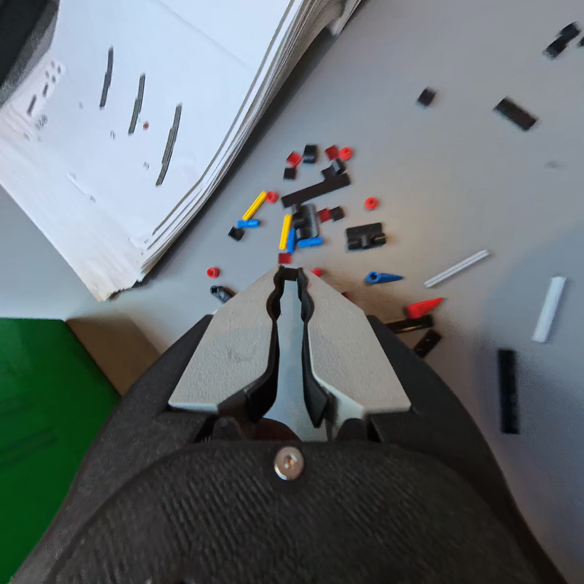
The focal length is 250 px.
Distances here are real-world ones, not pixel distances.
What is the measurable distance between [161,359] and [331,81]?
0.669 ft

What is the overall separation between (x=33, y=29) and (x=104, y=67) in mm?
110

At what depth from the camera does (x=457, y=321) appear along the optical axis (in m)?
0.153

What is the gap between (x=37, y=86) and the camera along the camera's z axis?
20.3 cm

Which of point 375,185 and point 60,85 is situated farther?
point 60,85

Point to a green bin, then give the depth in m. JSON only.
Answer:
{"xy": [38, 395], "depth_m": 0.141}

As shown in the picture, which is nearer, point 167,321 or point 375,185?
point 375,185

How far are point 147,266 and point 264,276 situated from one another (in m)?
0.103

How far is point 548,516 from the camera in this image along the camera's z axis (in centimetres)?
14.1

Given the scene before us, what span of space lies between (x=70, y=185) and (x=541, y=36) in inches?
13.41

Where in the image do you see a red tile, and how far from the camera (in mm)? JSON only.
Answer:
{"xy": [284, 258], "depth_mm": 169}

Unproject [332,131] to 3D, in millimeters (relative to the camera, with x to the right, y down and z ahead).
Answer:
(28, -111, 170)

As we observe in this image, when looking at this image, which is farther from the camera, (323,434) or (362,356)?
(323,434)

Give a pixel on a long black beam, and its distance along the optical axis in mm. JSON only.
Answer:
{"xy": [509, 390], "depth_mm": 144}

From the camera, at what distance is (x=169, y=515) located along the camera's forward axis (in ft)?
0.141

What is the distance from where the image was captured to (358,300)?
0.163 m

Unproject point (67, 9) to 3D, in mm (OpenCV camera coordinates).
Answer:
(-171, -216, 187)

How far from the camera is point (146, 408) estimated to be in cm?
6.4

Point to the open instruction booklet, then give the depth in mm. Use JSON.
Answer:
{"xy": [132, 132], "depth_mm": 182}

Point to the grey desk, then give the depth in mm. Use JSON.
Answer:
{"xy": [442, 177], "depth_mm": 158}

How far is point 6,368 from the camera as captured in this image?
5.43 inches

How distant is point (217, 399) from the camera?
66 millimetres
